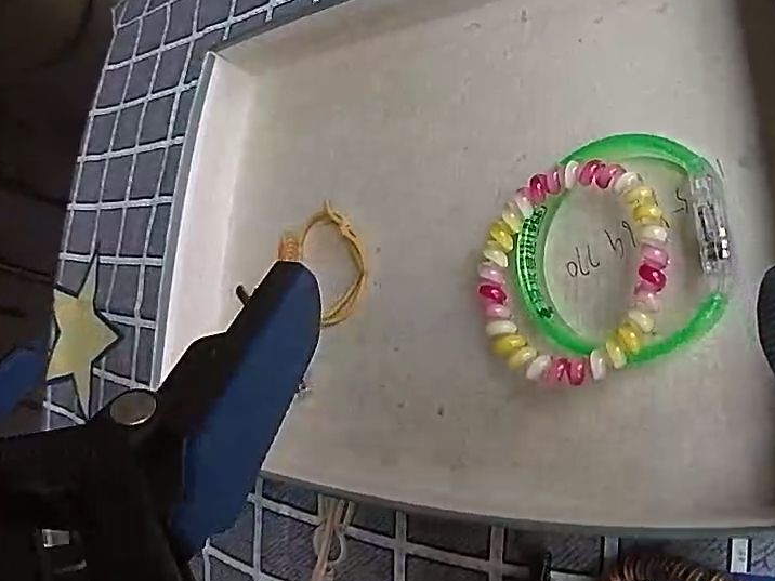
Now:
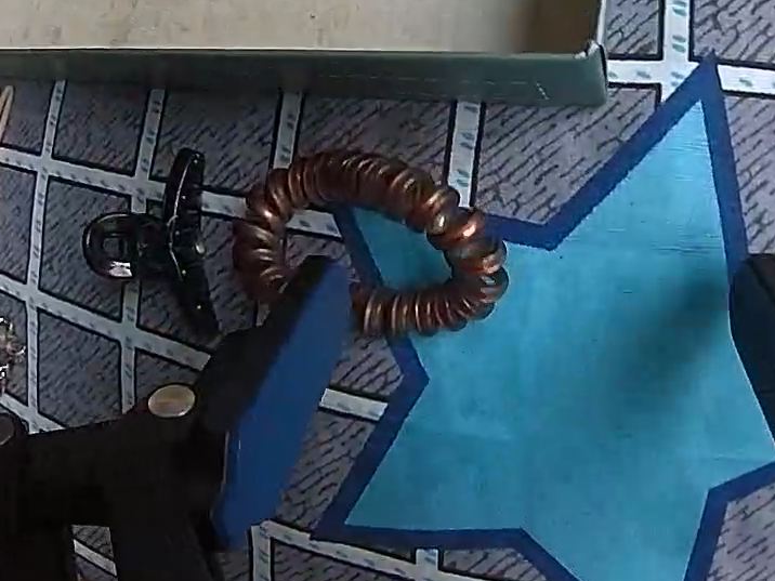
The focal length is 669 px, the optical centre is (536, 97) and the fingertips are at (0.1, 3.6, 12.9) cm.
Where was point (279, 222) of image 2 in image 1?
out of view
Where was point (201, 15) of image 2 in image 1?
[528, 455]
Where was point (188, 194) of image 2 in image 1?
out of view
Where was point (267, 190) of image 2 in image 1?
[608, 579]
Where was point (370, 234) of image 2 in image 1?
out of view
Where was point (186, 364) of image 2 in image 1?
out of view
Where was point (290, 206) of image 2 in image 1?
out of view
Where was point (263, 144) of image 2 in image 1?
[594, 541]
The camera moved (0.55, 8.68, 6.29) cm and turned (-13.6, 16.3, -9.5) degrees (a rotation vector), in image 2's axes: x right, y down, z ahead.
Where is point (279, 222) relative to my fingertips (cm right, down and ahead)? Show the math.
Match in image 1: out of view, so can't triangulate
Depth: about 13.5 cm
Right of the camera: about -5.5 cm
Down from the camera: about 2.7 cm
From the fingertips = (right, down, depth) - fingertips = (-5.5, 2.7, 13.5) - (0.1, 3.6, 12.9) = (-5.6, -0.9, 0.6) cm
Between the fingers? no
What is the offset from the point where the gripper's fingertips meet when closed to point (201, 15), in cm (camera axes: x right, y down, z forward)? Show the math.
Match in image 1: (528, 455)
Lens distortion: too large to triangulate
Depth: about 15.6 cm
Right of the camera: about -8.6 cm
Down from the camera: about -2.1 cm
From the fingertips = (right, down, depth) - fingertips = (-8.6, -2.1, 15.6) - (0.1, 3.6, 12.9) = (-8.7, -5.7, 2.7) cm
Between the fingers? no
